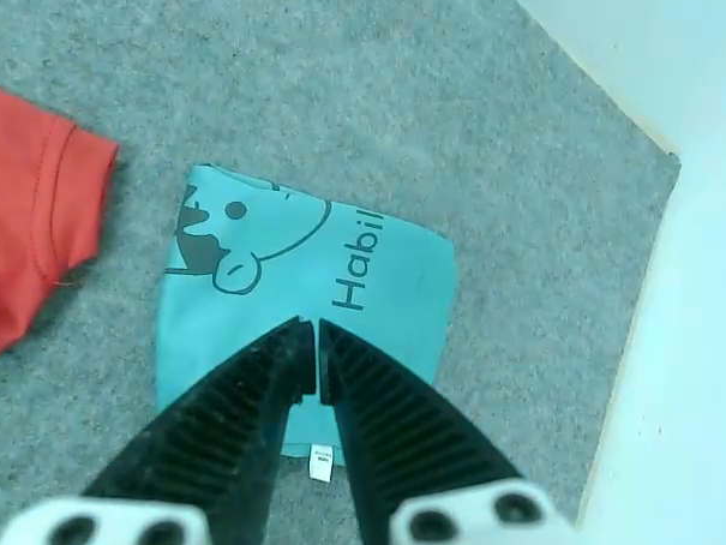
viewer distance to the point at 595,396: 0.455 m
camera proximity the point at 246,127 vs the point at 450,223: The point at 246,127
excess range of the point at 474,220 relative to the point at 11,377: 0.140 m
